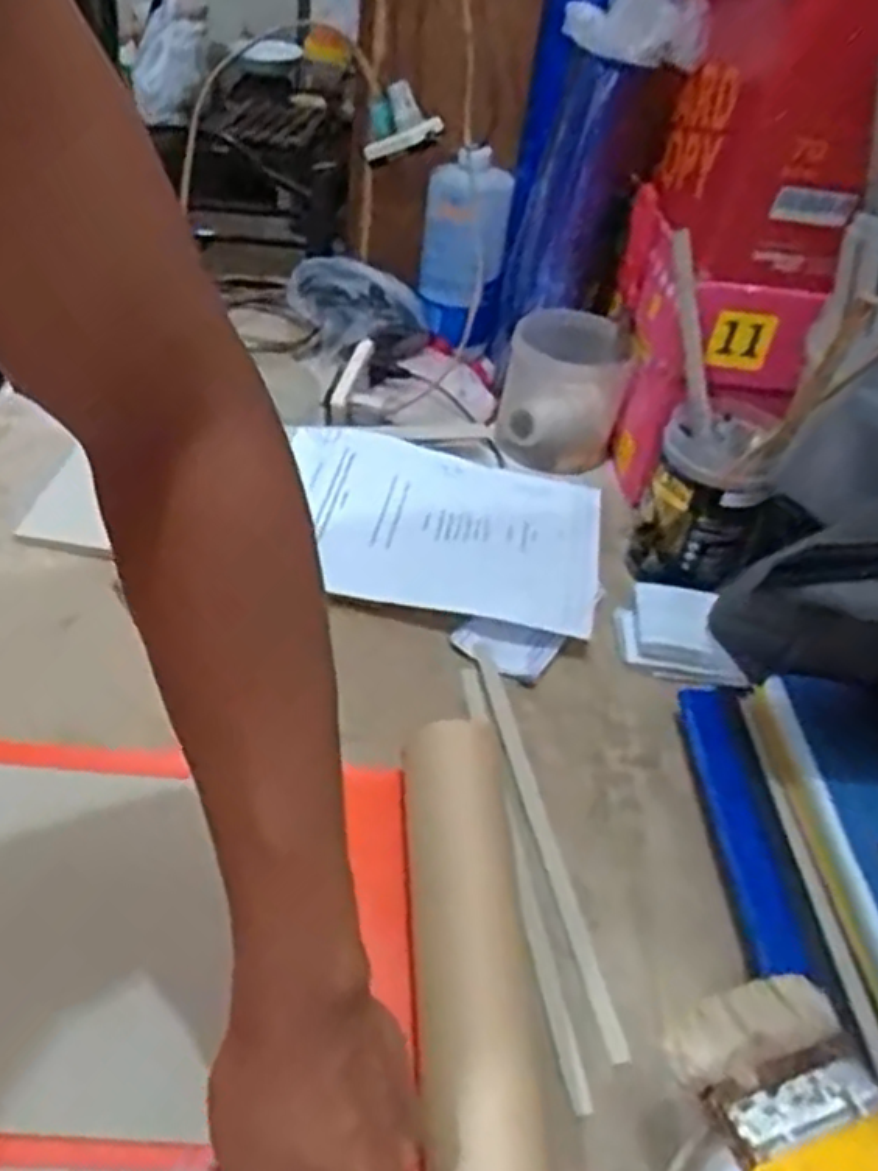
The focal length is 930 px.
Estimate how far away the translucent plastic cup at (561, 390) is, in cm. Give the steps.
Edges: (579, 310), (544, 472)
Real size: about 16.1 cm
Apparent size = sqrt((579 - 544)^2 + (472 - 310)^2) = 166 px
Distance from the camera = focal length * real size / apparent size = 930 * 16.1 / 166 = 90.2 cm
